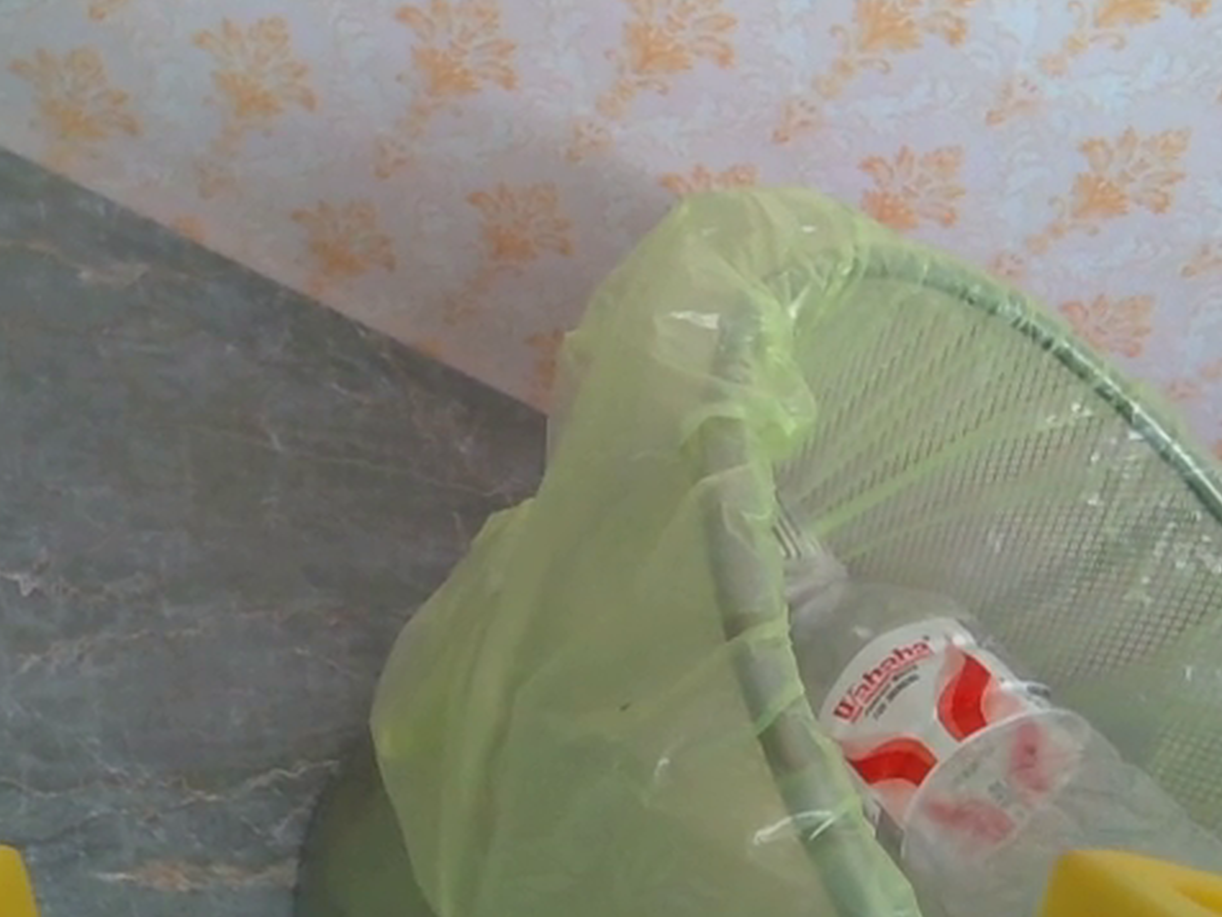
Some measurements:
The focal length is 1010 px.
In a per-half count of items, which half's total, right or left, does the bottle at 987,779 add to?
Right

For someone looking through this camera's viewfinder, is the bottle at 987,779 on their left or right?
Right

